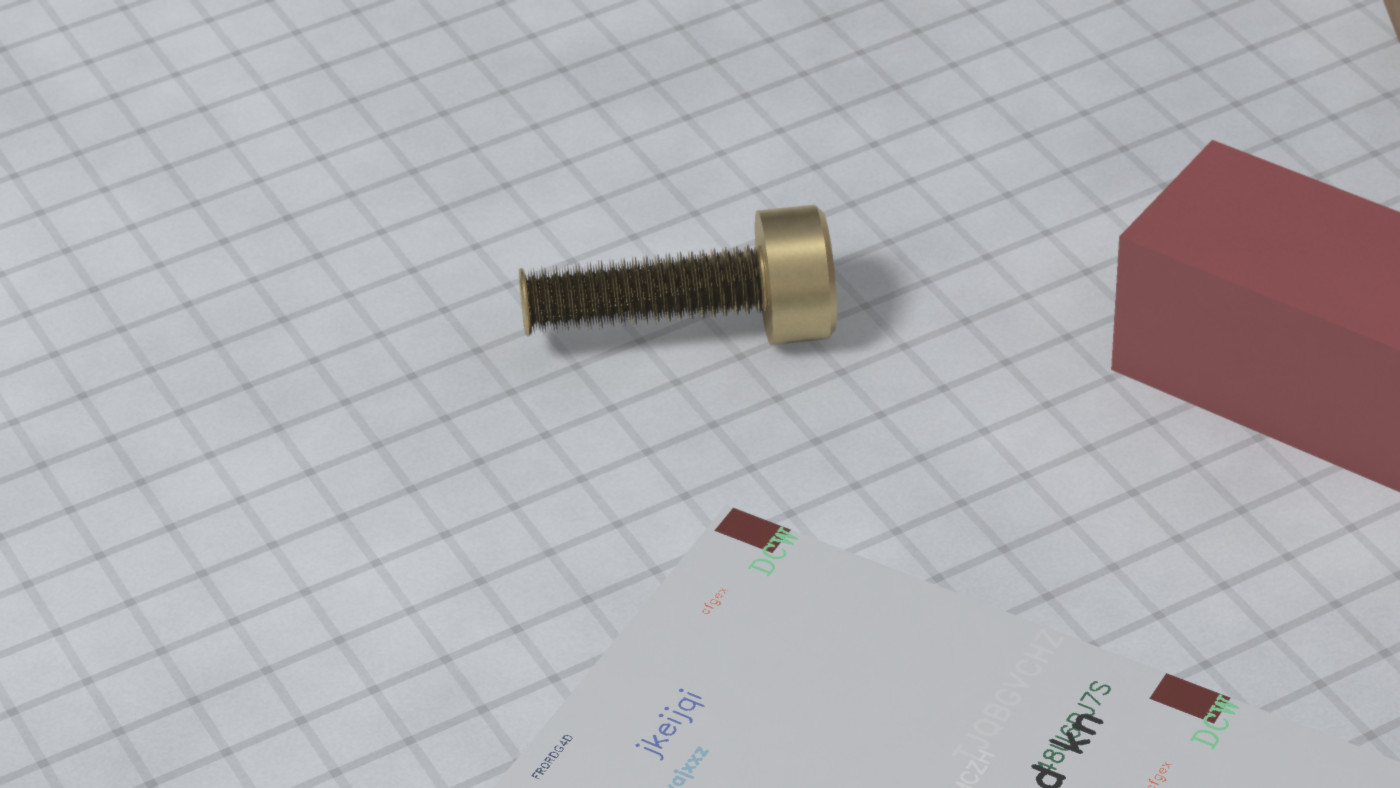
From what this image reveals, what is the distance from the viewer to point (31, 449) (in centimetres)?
80.2

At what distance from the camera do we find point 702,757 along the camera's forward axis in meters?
0.696

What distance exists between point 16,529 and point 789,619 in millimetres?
177

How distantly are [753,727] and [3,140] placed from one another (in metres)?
0.287

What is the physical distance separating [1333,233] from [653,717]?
19.2 centimetres

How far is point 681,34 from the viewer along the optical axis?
90.9cm

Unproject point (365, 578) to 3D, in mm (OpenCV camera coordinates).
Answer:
(-71, 39, 769)

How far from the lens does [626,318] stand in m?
0.816

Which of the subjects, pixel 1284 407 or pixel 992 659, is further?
pixel 1284 407

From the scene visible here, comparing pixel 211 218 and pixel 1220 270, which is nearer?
pixel 1220 270

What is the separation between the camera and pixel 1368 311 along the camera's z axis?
30.06 inches

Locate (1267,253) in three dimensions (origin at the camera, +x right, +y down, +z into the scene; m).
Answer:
(0.122, -0.030, 0.779)

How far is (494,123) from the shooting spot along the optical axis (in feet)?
2.901

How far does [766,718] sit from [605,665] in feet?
0.115

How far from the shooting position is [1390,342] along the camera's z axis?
29.77 inches

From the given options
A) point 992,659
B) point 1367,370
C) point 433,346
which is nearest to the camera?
point 992,659

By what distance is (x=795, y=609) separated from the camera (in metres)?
0.725

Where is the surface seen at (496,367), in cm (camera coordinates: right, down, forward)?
(-4.6, -0.6, 81.7)

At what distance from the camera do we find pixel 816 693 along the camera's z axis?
707 millimetres

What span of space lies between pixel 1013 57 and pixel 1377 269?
0.152 meters

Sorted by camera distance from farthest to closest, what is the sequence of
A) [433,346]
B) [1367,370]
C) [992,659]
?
[433,346] → [1367,370] → [992,659]

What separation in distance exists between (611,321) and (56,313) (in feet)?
0.433
